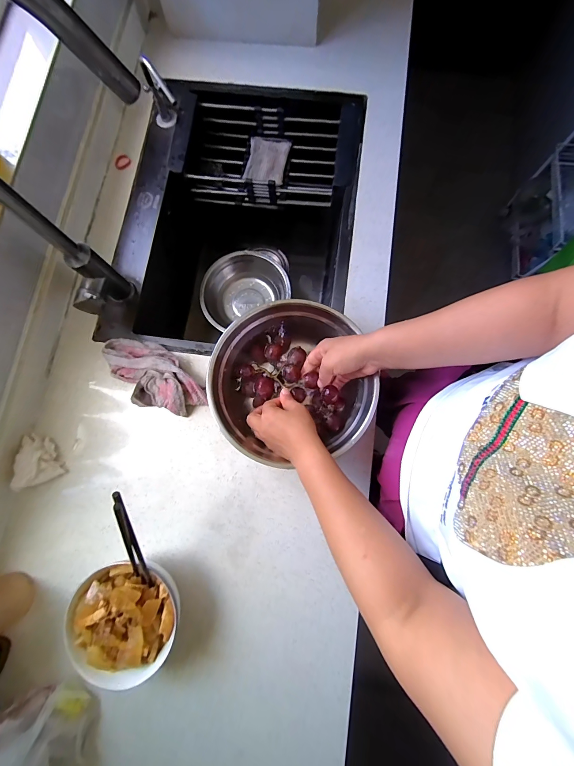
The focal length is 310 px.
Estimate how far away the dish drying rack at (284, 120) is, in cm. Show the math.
Edges: (171, 145), (358, 159)
True size ≈ 41.0 cm
Apparent size = sqrt((358 - 171)^2 + (159 - 145)^2) = 188 px
Depth = focal length * true size / apparent size = 310 * 41.0 / 188 = 67.6 cm
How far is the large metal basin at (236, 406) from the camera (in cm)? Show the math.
Edges: (205, 384), (379, 384)
True size ≈ 28.0 cm
Apparent size = 379 - 205 = 174 px
Depth = focal length * true size / apparent size = 310 * 28.0 / 174 = 49.9 cm
